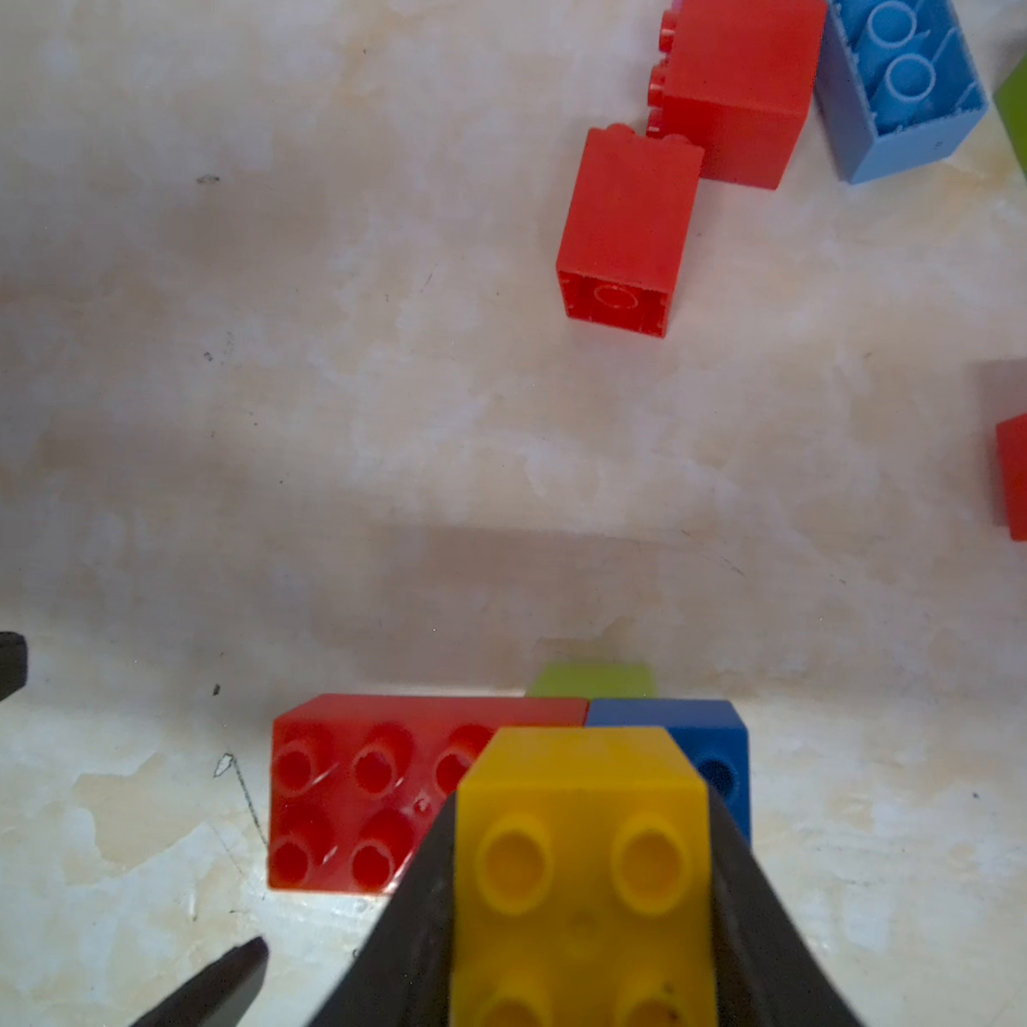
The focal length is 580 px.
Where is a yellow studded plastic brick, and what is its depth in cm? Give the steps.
Location: (584, 857)
Endpoints: (454, 877), (709, 877)
Size in pixels = 709 - 454 = 255 px
Real size: about 3.2 cm
Depth = focal length * real size / size in pixels = 580 * 3.2 / 255 = 7.3 cm
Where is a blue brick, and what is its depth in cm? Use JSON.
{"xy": [892, 133], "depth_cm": 15.7}
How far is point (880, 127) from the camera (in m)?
0.167
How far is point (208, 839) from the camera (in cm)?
17.5
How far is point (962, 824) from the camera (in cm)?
15.9
